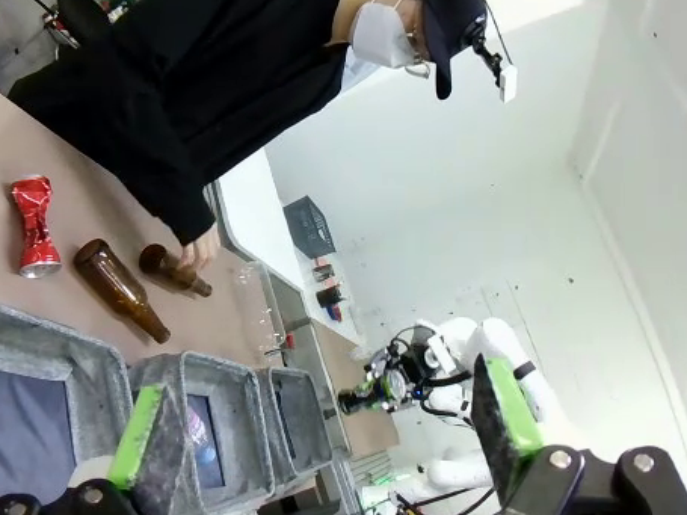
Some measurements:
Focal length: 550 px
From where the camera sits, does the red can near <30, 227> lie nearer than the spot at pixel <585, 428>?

yes

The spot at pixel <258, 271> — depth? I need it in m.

1.480 m

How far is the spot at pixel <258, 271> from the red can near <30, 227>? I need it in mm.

921 mm

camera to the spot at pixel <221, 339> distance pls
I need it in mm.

1076 mm

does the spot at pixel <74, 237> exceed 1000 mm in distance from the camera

no

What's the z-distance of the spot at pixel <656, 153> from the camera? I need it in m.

2.308 m

